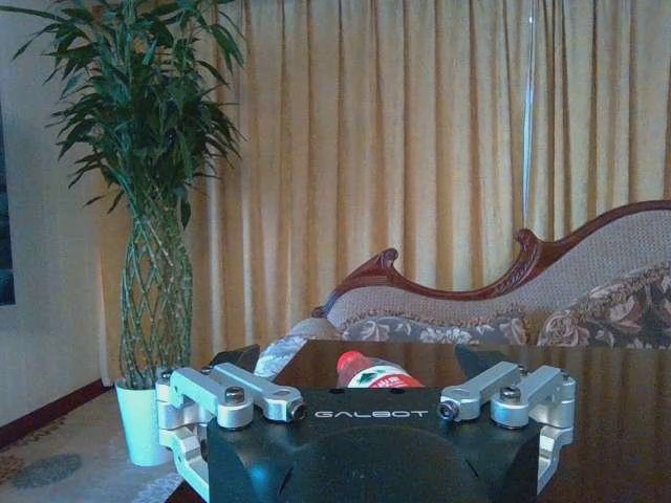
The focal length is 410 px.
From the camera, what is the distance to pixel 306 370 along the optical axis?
0.515 meters

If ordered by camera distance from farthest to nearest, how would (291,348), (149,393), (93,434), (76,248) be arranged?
1. (76,248)
2. (93,434)
3. (149,393)
4. (291,348)

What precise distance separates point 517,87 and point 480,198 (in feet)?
1.973

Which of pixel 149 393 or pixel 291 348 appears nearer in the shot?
pixel 291 348

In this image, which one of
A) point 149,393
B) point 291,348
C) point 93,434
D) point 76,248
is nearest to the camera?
point 291,348

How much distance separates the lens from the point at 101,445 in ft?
6.196

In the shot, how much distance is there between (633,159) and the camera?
2126mm

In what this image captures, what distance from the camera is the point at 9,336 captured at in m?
1.945

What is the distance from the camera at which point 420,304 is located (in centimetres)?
171.0

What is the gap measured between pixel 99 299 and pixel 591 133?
9.711 ft

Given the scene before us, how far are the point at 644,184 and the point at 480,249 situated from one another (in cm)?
88.9

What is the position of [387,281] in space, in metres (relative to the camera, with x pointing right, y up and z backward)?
(0.208, -0.102, -1.756)

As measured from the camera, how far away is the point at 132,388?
175.8cm

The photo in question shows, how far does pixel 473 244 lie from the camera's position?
7.311ft

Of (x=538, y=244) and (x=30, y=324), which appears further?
(x=30, y=324)

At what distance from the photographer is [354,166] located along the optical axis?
228.5cm

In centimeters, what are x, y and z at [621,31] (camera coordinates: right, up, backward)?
(144.4, 115.4, -209.3)

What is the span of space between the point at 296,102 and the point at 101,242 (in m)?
1.457

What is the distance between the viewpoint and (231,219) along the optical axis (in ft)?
7.878

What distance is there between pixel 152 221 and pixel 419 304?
1180 millimetres

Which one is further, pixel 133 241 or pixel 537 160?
pixel 537 160

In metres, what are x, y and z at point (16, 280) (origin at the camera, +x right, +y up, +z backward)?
(-1.566, -0.111, -1.983)

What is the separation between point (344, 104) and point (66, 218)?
167.6 cm
